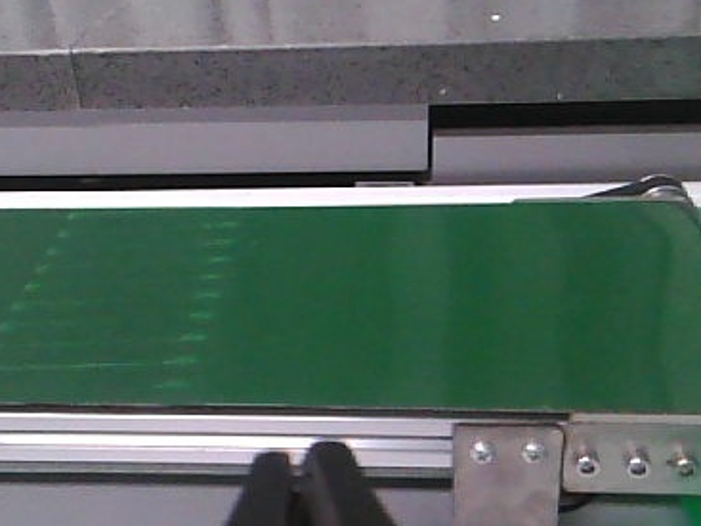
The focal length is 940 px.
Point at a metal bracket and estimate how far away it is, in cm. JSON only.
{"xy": [505, 465], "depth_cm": 29.9}
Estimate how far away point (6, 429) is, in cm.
31.5
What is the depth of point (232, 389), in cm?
31.4
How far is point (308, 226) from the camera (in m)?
0.415
